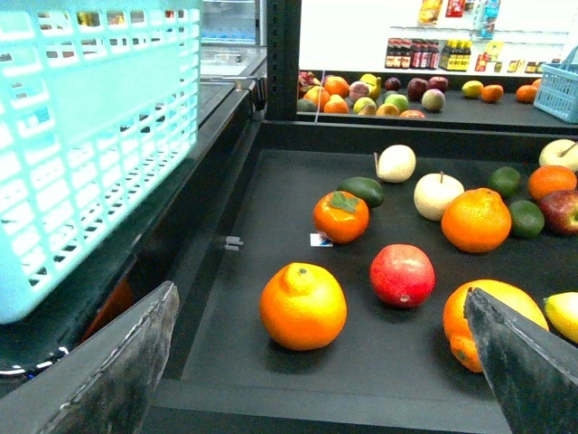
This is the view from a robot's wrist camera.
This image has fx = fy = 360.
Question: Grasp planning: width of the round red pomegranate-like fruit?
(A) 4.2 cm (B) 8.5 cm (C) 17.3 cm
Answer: (B)

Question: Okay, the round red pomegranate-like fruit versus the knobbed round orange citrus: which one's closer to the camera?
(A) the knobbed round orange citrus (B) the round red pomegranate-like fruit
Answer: (A)

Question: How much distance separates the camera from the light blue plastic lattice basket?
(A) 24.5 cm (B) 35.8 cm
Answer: (A)

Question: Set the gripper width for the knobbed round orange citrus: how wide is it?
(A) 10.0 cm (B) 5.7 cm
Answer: (A)

